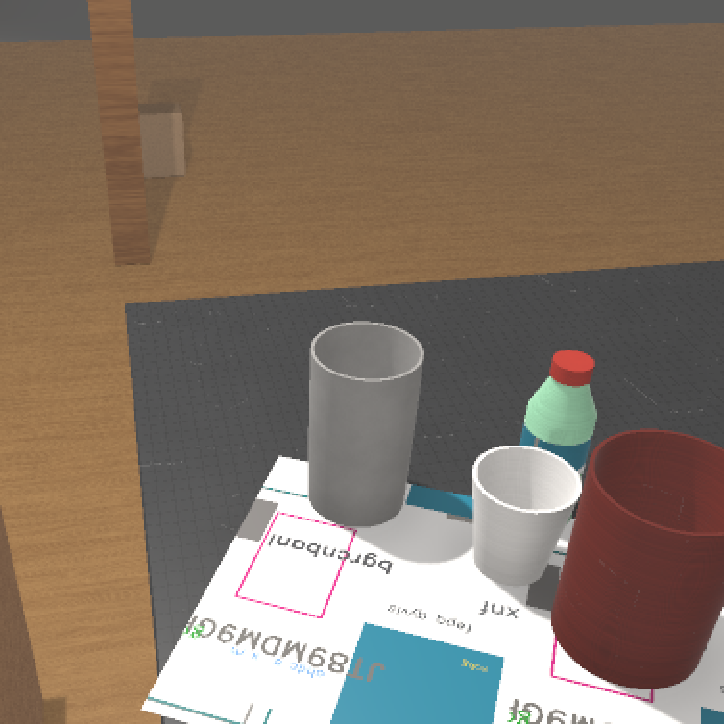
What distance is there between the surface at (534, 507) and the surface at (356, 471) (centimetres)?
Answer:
14.0 cm
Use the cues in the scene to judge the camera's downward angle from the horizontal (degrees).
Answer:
32 degrees
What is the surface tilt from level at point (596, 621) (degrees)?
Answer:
90 degrees
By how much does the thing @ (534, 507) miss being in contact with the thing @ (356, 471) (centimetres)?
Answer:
5.6 cm
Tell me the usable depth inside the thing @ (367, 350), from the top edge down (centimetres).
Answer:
13.5 cm
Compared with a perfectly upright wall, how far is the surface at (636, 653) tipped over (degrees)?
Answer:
0 degrees
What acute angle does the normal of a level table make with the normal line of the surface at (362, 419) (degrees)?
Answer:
89 degrees
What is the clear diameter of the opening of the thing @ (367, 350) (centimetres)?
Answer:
7.9 cm
